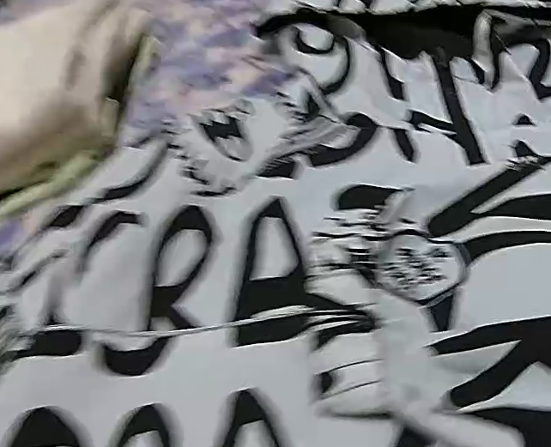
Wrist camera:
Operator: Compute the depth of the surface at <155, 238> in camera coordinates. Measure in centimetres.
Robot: Looks like 29.3 centimetres.
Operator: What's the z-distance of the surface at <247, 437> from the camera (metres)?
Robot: Estimated at 0.194 metres.
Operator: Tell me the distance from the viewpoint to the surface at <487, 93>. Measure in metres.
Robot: The depth is 0.350 metres.
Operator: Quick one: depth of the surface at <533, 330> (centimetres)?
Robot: Looks like 19.8 centimetres.
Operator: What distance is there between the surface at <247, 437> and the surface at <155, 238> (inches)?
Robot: ~5.3 inches
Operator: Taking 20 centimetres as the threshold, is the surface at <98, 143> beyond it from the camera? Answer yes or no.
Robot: Yes
